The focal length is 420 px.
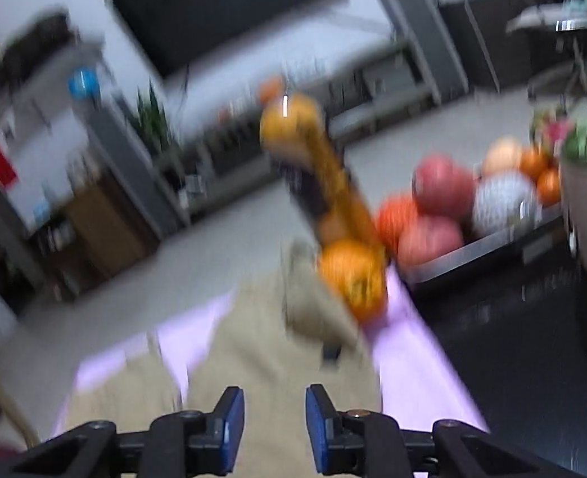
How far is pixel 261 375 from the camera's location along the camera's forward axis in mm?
488

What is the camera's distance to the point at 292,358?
482mm

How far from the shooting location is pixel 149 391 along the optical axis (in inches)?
21.91

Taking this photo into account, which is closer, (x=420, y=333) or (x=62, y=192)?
(x=420, y=333)

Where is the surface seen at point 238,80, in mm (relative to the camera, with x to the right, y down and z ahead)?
(-304, -916, 2284)

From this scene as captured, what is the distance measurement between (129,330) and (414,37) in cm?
206.9

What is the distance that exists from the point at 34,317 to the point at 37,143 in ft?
4.883

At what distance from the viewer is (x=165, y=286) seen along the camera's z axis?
1.974m

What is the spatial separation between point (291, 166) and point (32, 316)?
3.386 meters

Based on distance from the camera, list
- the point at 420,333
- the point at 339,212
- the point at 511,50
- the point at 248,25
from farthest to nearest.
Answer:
the point at 248,25
the point at 511,50
the point at 339,212
the point at 420,333

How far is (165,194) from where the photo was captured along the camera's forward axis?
2.368 meters

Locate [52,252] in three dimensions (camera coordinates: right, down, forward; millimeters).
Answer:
(-1525, 44, 2358)

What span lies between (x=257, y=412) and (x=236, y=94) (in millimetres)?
2158

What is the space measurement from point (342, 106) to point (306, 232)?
39.26 inches

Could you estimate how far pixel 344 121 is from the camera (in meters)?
2.192

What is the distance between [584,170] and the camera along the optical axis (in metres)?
0.329

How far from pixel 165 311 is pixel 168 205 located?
2.848ft

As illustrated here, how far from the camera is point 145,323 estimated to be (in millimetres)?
1736

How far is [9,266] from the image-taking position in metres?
3.917

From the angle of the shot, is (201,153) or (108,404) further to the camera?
(201,153)

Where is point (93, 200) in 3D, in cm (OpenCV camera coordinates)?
(-113.2, -24.6, 220.3)

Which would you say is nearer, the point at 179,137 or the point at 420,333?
the point at 420,333

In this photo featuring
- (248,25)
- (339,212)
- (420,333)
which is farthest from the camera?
(248,25)
